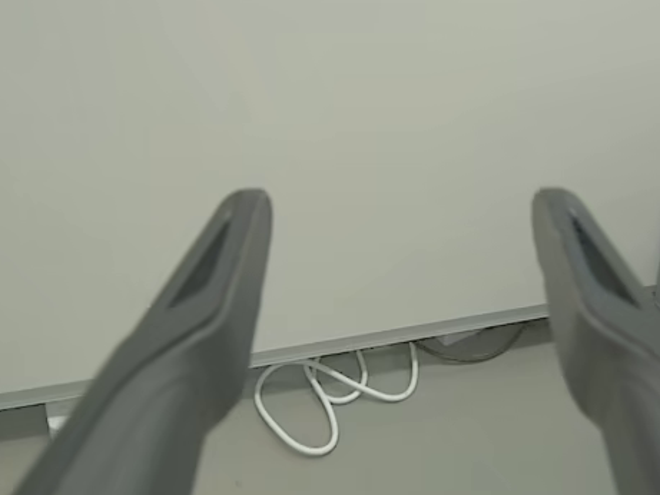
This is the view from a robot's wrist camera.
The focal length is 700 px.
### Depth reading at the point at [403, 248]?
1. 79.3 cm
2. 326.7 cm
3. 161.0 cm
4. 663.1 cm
1

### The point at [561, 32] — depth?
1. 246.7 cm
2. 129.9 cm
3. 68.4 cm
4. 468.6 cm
3

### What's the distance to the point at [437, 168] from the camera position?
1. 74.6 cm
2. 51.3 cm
1

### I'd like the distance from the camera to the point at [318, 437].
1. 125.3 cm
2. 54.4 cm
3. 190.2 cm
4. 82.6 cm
4

